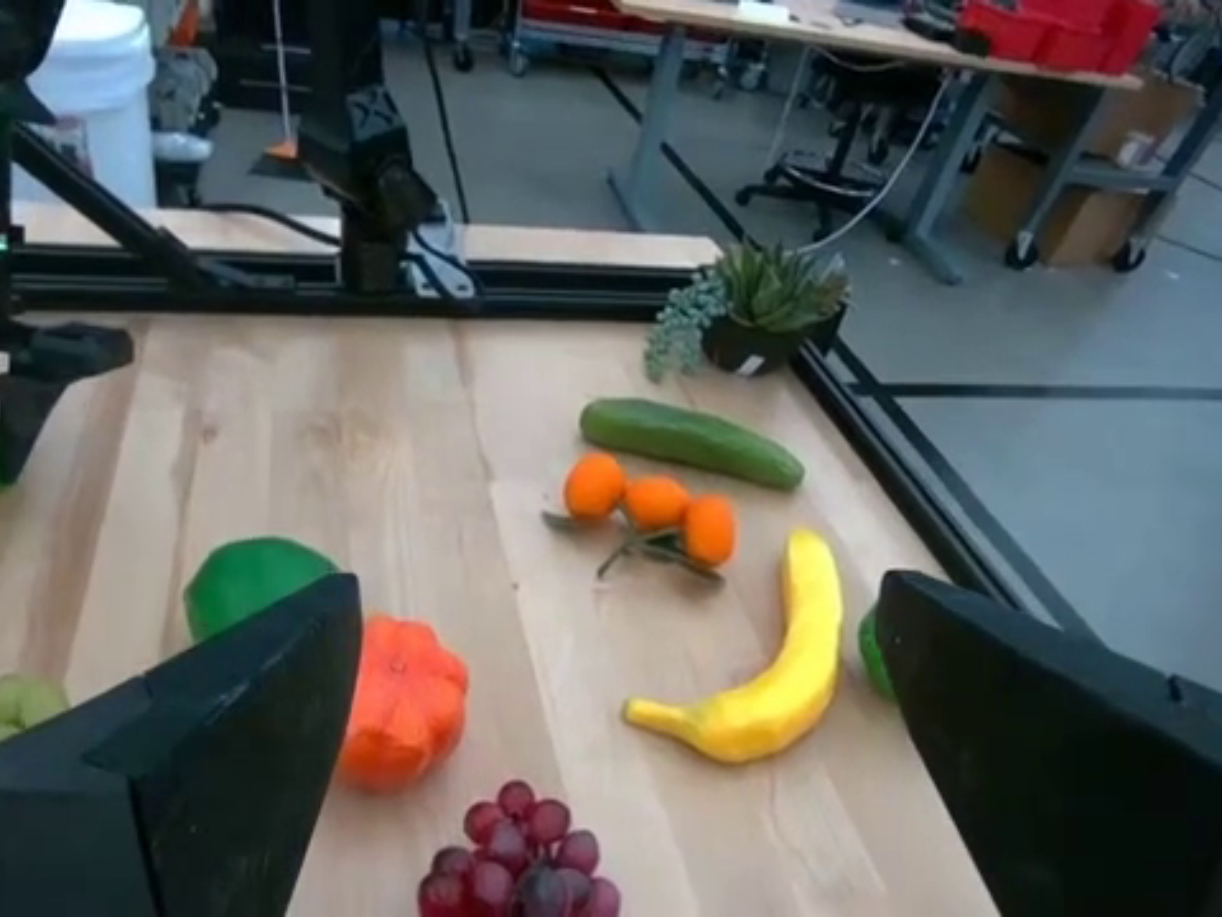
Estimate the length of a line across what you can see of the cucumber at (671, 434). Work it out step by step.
True size: about 16.0 cm
Edges: (581, 413), (799, 465)
Apparent size = sqrt((799 - 581)^2 + (465 - 413)^2) = 224 px
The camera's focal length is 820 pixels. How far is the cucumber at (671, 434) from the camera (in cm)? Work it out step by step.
Distance from the camera = focal length * true size / apparent size = 820 * 16.0 / 224 = 58.6 cm
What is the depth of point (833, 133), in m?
3.473
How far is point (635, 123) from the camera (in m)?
3.797
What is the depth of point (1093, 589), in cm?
185.7
